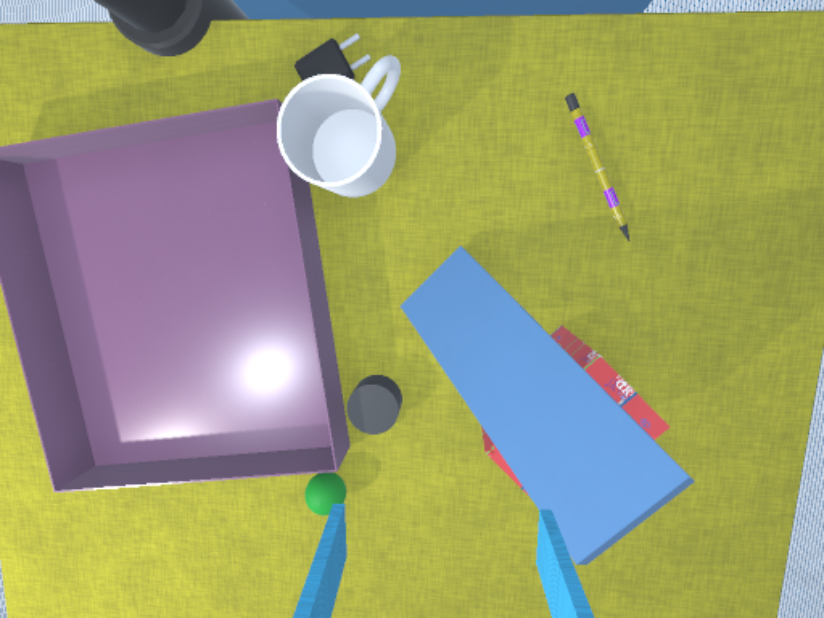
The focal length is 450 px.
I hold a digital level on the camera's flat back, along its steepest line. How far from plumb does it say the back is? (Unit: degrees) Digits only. 80
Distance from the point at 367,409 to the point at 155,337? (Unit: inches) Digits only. 9.0
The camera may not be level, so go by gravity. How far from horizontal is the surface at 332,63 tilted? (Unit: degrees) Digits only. 1
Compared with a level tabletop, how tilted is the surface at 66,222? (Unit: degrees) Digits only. 0
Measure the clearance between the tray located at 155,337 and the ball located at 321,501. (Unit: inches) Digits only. 0.7
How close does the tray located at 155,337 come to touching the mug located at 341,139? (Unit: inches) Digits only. 0.2
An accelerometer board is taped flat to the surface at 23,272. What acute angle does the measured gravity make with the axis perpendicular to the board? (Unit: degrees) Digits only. 90
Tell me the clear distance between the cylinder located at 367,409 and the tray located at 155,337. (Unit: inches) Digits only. 0.4
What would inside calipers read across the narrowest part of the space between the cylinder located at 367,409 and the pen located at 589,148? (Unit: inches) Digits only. 9.7
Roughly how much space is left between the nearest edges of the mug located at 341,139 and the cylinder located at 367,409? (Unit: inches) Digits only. 6.6
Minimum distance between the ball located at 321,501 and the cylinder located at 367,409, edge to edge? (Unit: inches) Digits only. 2.3
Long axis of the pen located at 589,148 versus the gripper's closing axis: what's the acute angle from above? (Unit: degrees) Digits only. 65
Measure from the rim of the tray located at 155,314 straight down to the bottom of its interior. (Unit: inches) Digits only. 1.9
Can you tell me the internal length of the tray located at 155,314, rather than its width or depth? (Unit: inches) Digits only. 12.3
